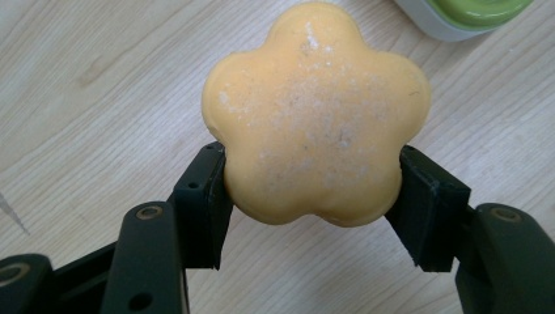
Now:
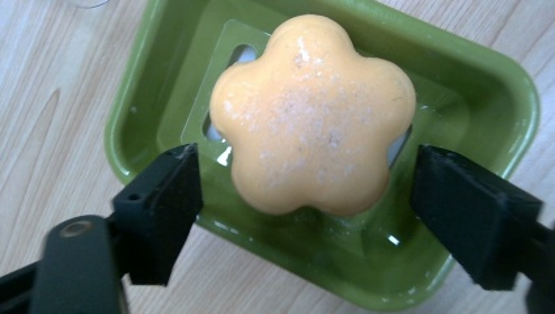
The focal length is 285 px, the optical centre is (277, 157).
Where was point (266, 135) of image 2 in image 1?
moved
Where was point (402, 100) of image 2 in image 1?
moved
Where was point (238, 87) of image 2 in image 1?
moved
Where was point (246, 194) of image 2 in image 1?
moved
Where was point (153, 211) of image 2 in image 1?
on the gripper
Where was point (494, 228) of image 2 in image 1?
on the gripper
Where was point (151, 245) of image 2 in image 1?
on the gripper
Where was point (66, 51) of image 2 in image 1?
out of view
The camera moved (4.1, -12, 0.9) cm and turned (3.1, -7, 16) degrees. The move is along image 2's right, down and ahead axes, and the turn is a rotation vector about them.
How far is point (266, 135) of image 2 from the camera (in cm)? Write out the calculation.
Same point in image 1: it moved, so can't triangulate
Depth ~ 8.1 cm
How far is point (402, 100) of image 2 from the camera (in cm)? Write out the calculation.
Same point in image 1: it moved, so can't triangulate
Depth ~ 7.9 cm
